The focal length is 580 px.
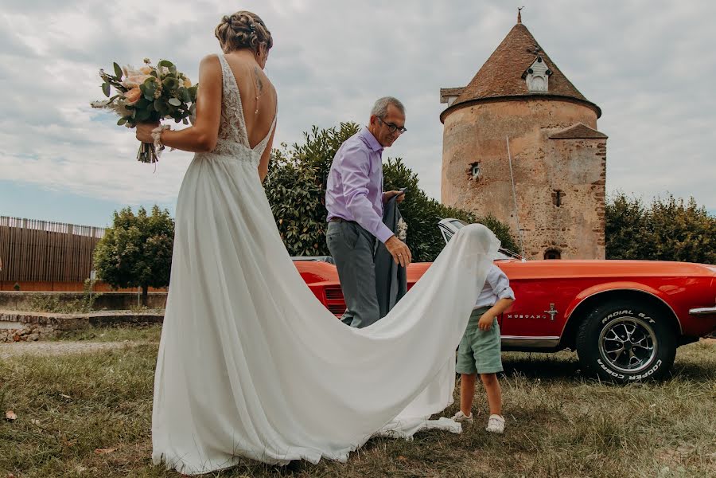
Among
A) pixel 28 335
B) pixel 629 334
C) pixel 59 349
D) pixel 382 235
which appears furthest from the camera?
pixel 28 335

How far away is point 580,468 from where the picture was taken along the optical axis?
285 cm

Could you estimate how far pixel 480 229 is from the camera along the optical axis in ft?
12.4

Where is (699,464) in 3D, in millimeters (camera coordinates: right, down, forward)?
(1713, 1127, 2896)

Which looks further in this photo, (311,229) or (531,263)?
(311,229)

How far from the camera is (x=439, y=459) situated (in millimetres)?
3139

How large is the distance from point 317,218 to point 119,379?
6777 mm

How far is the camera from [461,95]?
32062 millimetres

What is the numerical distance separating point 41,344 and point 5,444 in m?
6.21

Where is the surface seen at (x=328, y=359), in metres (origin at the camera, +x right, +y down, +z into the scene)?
(-0.16, 0.68, 3.26)

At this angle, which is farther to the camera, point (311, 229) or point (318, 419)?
point (311, 229)

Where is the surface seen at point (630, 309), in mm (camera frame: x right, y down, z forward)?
(2524, 652, 5352)

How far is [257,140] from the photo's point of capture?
3291 mm

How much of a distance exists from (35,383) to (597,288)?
195 inches

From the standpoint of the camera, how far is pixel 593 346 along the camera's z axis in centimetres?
535

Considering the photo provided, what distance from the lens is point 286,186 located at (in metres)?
11.6

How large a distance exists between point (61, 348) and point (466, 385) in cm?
622

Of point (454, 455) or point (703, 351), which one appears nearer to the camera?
point (454, 455)

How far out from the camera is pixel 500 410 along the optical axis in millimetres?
3721

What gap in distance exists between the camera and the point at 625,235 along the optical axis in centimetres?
3438

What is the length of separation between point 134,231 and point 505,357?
41.3 ft

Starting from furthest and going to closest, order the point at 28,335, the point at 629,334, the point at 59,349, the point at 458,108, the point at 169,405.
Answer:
1. the point at 458,108
2. the point at 28,335
3. the point at 59,349
4. the point at 629,334
5. the point at 169,405

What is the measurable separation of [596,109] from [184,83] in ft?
104
